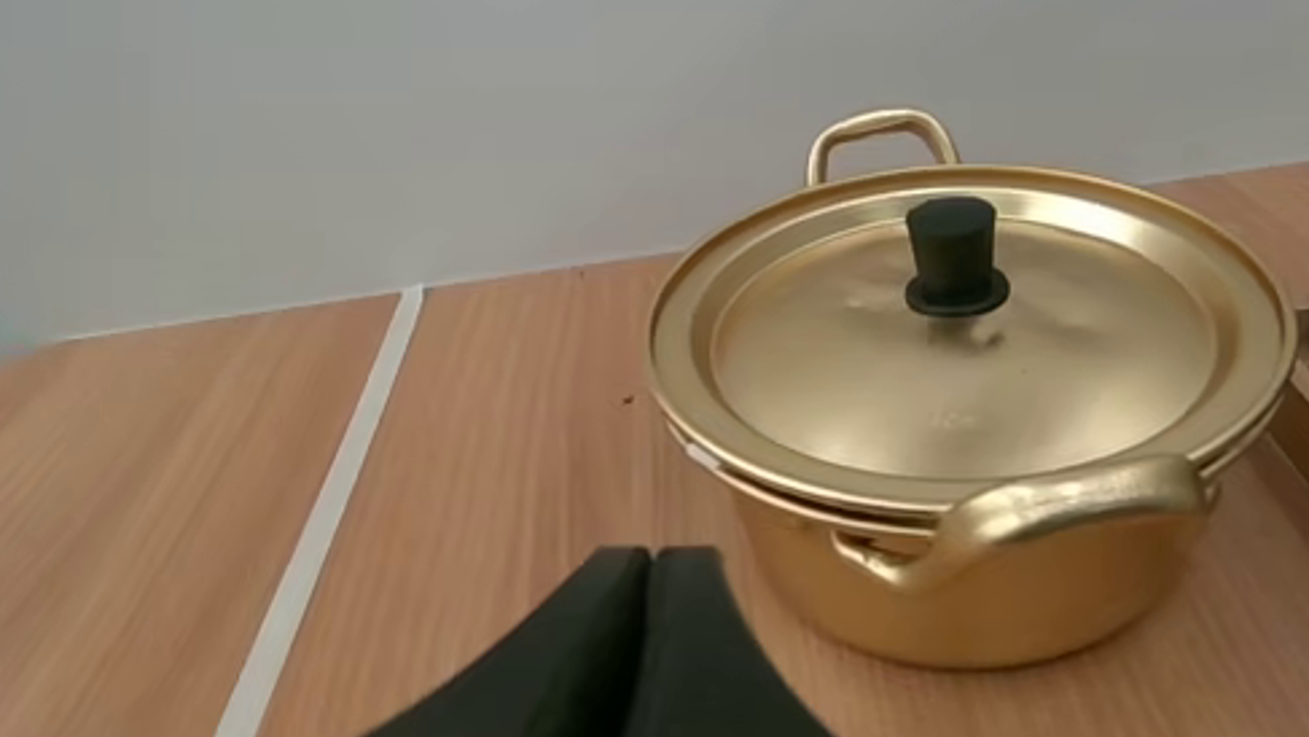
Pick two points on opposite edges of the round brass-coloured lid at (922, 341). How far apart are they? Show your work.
Actual size: about 16.6 cm
Edges: (656, 392), (1266, 276)
Size in pixels = sqrt((1266 - 656)^2 + (392 - 276)^2) = 621 px
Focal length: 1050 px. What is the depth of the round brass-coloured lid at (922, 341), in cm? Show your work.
Depth = focal length * actual size / size in pixels = 1050 * 16.6 / 621 = 28.1 cm
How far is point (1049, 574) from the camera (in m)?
0.237
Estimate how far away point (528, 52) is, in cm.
44.1
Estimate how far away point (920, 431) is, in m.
0.245
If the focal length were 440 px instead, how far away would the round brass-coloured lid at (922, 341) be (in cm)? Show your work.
Depth = focal length * actual size / size in pixels = 440 * 16.6 / 621 = 11.8 cm
